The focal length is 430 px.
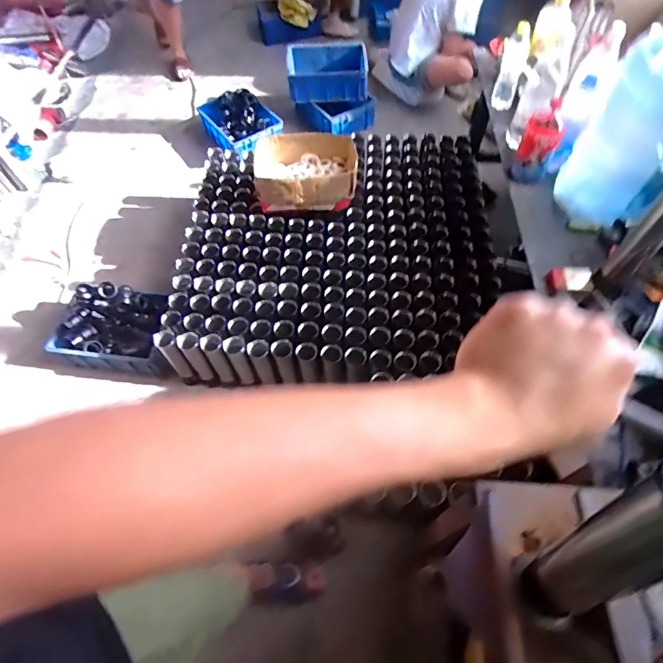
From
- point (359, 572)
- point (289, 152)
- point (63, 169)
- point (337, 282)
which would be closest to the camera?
point (359, 572)

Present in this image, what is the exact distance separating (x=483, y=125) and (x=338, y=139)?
64.5 centimetres

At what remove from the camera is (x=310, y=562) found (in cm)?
125.4

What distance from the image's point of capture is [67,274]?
1967 mm

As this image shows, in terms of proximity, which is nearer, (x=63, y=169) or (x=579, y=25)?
(x=579, y=25)

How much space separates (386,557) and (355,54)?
8.292 feet

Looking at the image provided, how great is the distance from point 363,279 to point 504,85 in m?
0.80

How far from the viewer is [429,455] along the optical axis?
22.4cm

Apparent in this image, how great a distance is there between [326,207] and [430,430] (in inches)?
60.80

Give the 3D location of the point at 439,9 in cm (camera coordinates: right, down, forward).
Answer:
(58.5, -174.6, 231.2)

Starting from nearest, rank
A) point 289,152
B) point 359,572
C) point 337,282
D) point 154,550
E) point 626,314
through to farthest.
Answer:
point 154,550 < point 626,314 < point 359,572 < point 337,282 < point 289,152

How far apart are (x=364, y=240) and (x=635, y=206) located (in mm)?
829

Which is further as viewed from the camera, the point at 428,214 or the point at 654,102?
the point at 428,214

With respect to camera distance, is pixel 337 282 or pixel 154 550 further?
pixel 337 282

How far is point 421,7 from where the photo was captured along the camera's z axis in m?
2.29

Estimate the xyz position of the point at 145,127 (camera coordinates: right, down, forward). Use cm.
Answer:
(-109.5, -120.4, 251.5)

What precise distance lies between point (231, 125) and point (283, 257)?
127.3 cm

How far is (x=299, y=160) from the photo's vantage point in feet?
5.68

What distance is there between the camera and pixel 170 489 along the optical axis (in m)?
0.18

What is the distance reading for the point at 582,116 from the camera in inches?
46.79

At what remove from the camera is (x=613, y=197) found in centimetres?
110.5

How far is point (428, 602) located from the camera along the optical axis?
117.6 cm

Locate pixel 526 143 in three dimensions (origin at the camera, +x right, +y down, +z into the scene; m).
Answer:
(0.554, -0.535, 1.215)
